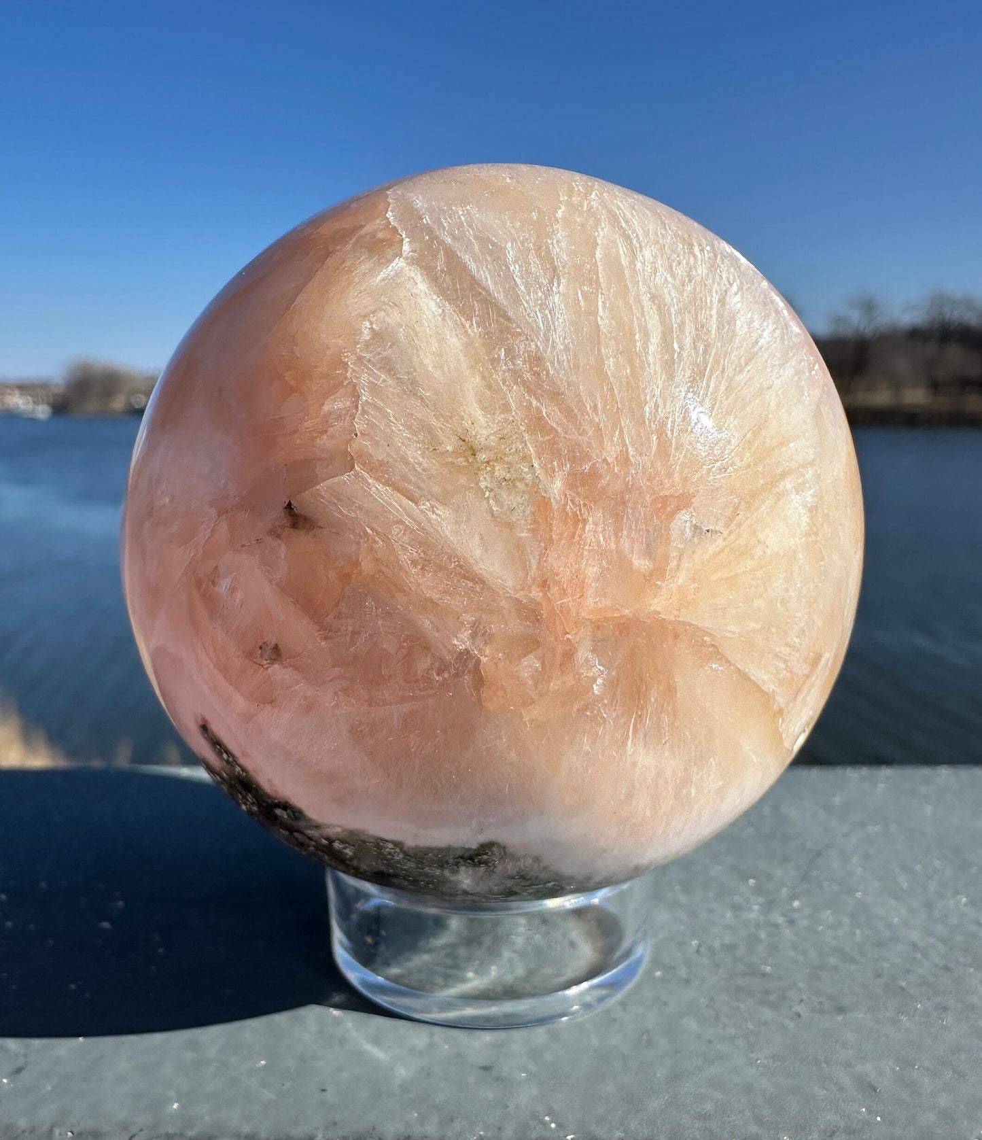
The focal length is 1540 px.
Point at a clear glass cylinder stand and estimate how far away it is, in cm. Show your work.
Location: (488, 951)
Opposite edges: (331, 946), (643, 956)
Size in the image = sqrt((643 - 331)**2 + (956 - 946)**2) = 312 px
True size ~ 3.1 cm
Depth = focal length * true size / size in the image = 1540 * 3.1 / 312 = 15.3 cm
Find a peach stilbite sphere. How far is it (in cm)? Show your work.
Location: (495, 536)
Opposite edges: (147, 667), (836, 399)
Size in the image = sqrt((836 - 147)**2 + (667 - 399)**2) = 739 px
True size ~ 6.4 cm
Depth = focal length * true size / size in the image = 1540 * 6.4 / 739 = 13.3 cm
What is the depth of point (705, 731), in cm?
13.6
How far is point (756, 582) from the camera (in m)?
0.136
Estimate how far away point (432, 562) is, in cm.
12.8
